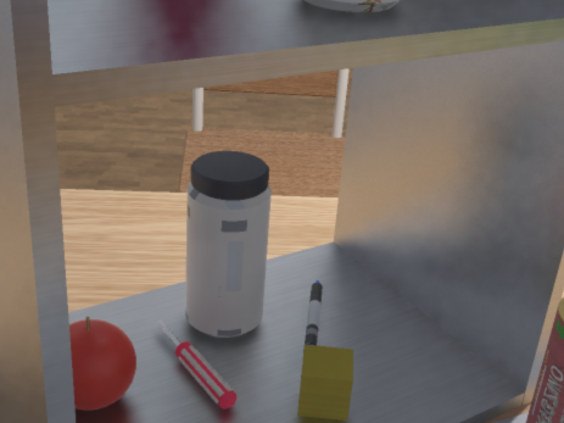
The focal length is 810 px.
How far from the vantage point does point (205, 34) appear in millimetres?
357

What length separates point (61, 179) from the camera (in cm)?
288.1

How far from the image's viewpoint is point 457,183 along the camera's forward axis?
616 millimetres

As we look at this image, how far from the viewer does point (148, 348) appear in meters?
0.617

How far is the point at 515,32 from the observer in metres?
0.421

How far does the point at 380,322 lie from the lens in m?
0.667

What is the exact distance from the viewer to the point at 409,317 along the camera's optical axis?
26.61 inches

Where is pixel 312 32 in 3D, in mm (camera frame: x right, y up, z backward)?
(14, 83, -374)

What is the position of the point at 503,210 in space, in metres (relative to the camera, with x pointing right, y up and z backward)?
(0.161, 0.001, -0.580)

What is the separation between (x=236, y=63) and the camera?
33.8cm

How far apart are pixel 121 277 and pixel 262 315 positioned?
0.493ft

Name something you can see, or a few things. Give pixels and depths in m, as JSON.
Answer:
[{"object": "screwdriver", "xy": [201, 371], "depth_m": 0.576}, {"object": "block", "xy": [325, 382], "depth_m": 0.546}, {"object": "pen", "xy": [313, 313], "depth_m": 0.654}, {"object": "jar", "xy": [227, 243], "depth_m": 0.588}]
